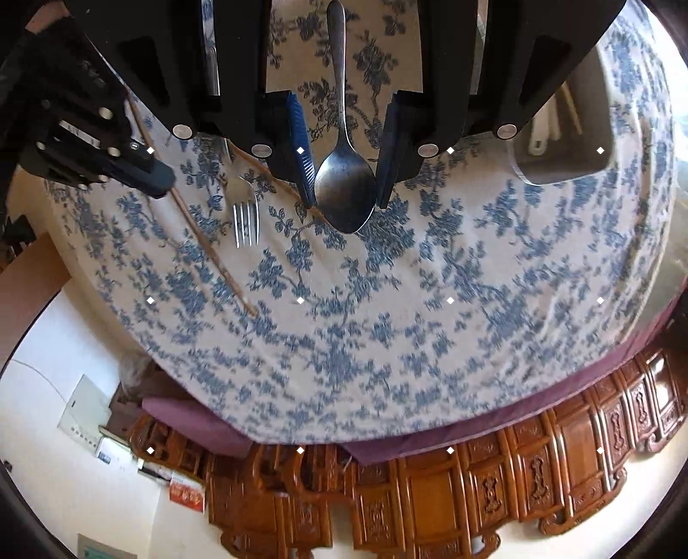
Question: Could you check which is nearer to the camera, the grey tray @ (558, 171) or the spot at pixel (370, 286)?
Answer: The grey tray @ (558, 171).

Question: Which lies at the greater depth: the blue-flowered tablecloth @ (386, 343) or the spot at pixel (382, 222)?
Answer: The blue-flowered tablecloth @ (386, 343).

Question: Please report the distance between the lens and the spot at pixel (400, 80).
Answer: 6.1 inches.

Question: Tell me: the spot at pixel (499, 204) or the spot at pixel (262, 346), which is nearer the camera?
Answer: The spot at pixel (499, 204).

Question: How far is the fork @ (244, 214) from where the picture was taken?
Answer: 8.5 inches.

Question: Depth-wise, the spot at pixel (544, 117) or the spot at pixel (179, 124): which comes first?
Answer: The spot at pixel (179, 124).

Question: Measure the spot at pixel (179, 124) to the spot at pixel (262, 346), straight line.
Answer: 11.7 inches.

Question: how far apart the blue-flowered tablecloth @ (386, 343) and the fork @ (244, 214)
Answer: 8.4 inches.

